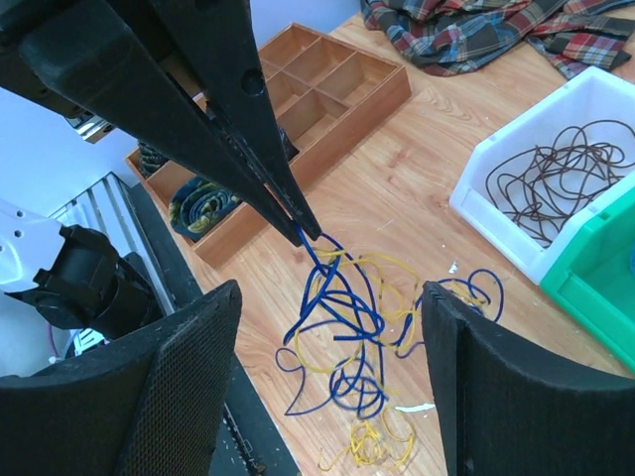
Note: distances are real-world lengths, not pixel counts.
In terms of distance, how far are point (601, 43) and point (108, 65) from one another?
1.888ft

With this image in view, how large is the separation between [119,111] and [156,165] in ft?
1.745

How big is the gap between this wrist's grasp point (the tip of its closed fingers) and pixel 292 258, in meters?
0.349

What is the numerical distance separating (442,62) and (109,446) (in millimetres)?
599

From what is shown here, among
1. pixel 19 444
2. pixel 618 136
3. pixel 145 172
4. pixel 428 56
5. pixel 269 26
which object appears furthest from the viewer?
pixel 269 26

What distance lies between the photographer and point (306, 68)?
646mm

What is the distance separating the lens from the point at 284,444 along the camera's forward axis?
1.271ft

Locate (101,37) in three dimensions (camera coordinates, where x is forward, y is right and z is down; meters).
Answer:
(0.096, -0.047, -0.044)

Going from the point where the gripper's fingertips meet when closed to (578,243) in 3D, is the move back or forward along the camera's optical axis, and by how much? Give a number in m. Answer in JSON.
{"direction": "forward", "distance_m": 0.160}

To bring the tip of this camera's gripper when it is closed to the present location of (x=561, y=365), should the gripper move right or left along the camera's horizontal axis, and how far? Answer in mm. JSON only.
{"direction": "right", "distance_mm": 39}

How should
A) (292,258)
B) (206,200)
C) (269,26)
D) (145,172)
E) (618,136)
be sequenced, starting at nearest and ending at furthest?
1. (618,136)
2. (292,258)
3. (206,200)
4. (145,172)
5. (269,26)

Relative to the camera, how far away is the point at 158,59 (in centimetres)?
11.6

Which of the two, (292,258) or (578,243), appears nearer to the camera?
(578,243)

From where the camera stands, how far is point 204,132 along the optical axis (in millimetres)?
133

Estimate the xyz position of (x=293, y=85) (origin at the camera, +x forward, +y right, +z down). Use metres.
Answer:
(0.626, -0.034, -0.223)

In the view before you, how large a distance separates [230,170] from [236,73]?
34 mm

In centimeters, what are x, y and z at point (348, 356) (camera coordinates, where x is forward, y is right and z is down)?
(40.6, 3.1, 11.3)

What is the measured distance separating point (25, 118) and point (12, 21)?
64.7 centimetres

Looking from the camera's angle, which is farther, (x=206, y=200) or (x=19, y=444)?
(x=206, y=200)

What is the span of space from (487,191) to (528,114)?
80 mm

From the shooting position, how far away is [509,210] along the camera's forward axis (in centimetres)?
41.5

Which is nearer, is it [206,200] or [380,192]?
[380,192]

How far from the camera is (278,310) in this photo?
0.464 meters

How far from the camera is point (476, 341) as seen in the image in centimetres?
8.7

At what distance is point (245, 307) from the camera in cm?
48.3

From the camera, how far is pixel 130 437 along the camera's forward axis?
0.075m

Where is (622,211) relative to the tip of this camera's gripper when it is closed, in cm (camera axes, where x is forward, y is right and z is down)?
(15.1, 22.3, -3.8)
